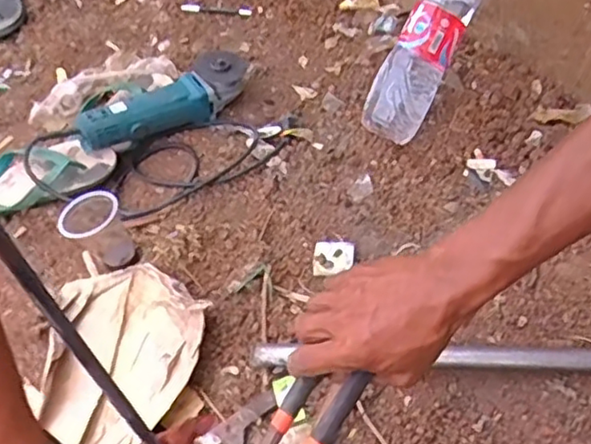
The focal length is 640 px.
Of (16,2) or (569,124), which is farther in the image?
(16,2)

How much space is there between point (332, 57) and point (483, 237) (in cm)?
72.6

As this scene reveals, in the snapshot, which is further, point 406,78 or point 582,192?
point 406,78

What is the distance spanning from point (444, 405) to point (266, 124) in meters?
0.537

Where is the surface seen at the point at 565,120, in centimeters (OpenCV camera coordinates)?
(38.3, -14.4, 87.3)

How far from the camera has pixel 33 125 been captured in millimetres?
1083

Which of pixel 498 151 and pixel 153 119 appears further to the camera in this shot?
pixel 153 119

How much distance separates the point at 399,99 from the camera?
0.901m

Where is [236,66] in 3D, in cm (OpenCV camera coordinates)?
(-8.8, -23.8, 99.4)

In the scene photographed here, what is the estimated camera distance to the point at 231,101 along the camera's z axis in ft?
3.338

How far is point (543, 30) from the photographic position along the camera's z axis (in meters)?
0.884

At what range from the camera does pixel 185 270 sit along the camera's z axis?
82.0 centimetres

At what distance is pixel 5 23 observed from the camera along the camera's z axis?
131.8cm

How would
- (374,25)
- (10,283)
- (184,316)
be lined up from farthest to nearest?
(374,25), (10,283), (184,316)

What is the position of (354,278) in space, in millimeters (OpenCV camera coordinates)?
(43, 41, 461)

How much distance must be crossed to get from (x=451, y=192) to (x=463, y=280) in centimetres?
42.9

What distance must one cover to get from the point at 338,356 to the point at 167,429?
286 mm

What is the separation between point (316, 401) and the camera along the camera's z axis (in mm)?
664

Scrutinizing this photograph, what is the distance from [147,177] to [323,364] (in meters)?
0.585

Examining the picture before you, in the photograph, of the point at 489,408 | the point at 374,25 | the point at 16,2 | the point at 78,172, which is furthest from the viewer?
the point at 16,2

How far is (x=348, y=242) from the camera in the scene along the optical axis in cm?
79.3

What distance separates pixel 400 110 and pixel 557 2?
0.851ft

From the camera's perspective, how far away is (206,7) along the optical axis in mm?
1247
